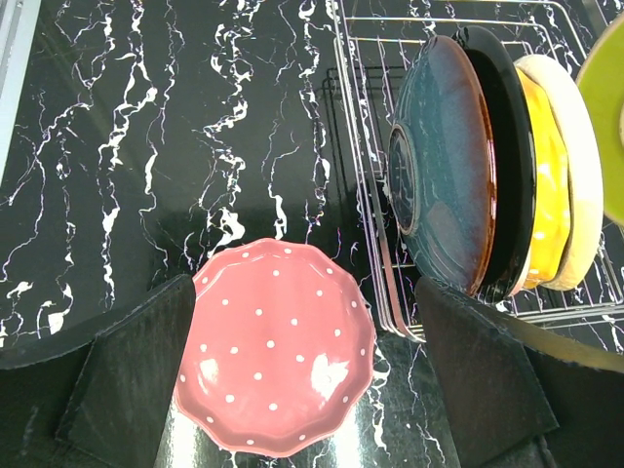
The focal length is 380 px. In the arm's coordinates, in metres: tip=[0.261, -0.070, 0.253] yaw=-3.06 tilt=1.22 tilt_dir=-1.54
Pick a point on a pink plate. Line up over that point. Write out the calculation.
Pink plate: pixel (276, 368)
Spot straight below the gripper: (279, 340)
Gap right in the image ≈ -0.001 m
Gap up in the image ≈ -0.025 m
Image right, in the arm's axes = (cos(yaw), sin(yaw)) = (cos(-3.06), sin(-3.06)) = (-0.997, -0.082)
Image up, in the arm's axes = (-sin(yaw), cos(yaw)) = (0.082, -0.997)
Move = gap right × image right + gap up × image up = -0.001 × (-0.997, -0.082) + (-0.025) × (0.082, -0.997) = (-0.001, 0.025) m
New position = tip + move = (0.261, -0.070) + (-0.001, 0.025) = (0.260, -0.045) m
Length of the move = √((-0.001)² + 0.025²) = 0.025 m
Lined up before the move (within 0.02 m)? 0.025 ≥ 0.02, so no
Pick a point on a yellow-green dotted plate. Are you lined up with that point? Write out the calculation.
Yellow-green dotted plate: pixel (601, 75)
Spot straight below the gripper: (279, 340)
Gap right in the image ≈ 0.224 m
Gap up in the image ≈ 0.178 m
Image right, in the arm's axes = (cos(yaw), sin(yaw)) = (cos(-3.06), sin(-3.06)) = (-0.997, -0.082)
Image up, in the arm's axes = (-sin(yaw), cos(yaw)) = (0.082, -0.997)
Move = gap right × image right + gap up × image up = 0.224 × (-0.997, -0.082) + 0.178 × (0.082, -0.997) = (-0.209, -0.196) m
New position = tip + move = (0.261, -0.070) + (-0.209, -0.196) = (0.052, -0.266) m
Length of the move = √((-0.209)² + (-0.196)²) = 0.287 m
Lined up (within 0.02 m)? 0.287 ≥ 0.02, so no
